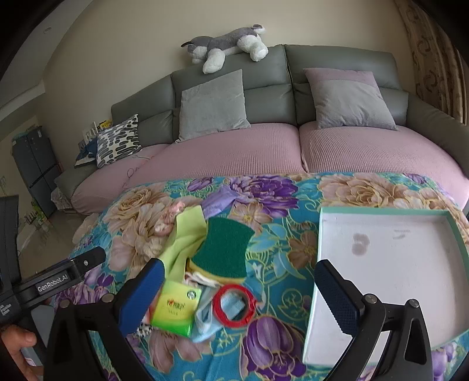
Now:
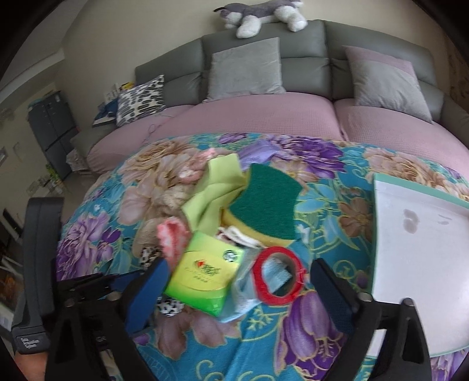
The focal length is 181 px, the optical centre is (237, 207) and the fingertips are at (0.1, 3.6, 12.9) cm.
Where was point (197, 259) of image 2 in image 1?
[169, 299]
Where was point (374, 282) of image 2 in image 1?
[311, 307]
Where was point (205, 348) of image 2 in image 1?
[187, 363]
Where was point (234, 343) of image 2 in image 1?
[208, 357]
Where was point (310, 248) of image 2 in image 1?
[262, 281]
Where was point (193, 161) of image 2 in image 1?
[165, 215]
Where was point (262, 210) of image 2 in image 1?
[217, 257]
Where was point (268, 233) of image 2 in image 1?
[223, 275]
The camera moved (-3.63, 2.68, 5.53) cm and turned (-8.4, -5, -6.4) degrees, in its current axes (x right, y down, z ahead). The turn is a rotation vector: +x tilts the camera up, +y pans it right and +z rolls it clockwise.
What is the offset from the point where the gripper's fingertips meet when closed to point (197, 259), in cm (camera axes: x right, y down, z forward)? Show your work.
In image 1: (169, 299)
Lens distortion: too large to triangulate
Depth ≈ 14.0 cm
Right of the camera ≈ -3.3 cm
Down from the camera ≈ 4.3 cm
Offset = (right, down, depth) - fingertips = (-3.3, 4.3, 14.0) - (0.1, 3.6, 12.9) = (-3.4, 0.7, 1.1) cm
If I closed now, would that point be between the fingertips? maybe
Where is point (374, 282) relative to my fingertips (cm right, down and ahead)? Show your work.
In image 1: (311, 307)
Lens distortion: too large to triangulate
Depth ≈ 11.4 cm
Right of the camera ≈ 11.9 cm
Down from the camera ≈ 6.6 cm
Offset = (right, down, depth) - fingertips = (11.9, 6.6, 11.4) - (0.1, 3.6, 12.9) = (11.8, 3.0, -1.5) cm
If I closed now, would that point be between the fingertips? no
